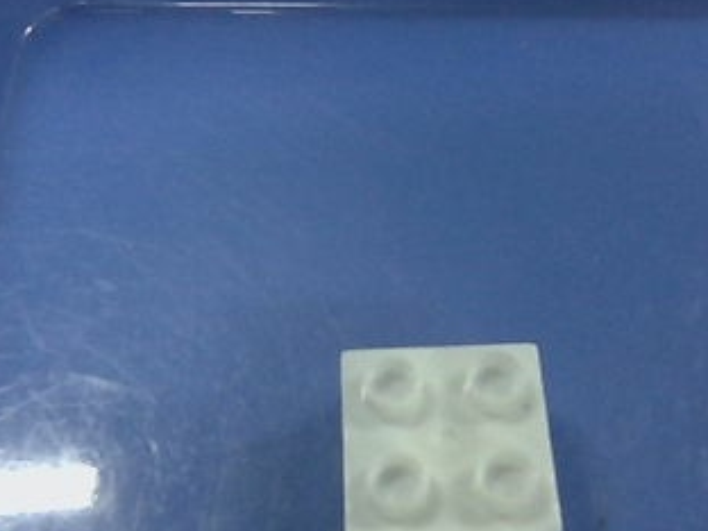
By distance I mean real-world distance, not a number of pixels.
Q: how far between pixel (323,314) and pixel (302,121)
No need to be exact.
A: 5 centimeters.
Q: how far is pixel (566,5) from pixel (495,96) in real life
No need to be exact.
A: 3 centimeters.
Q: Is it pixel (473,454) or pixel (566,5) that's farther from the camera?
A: Pixel (566,5).
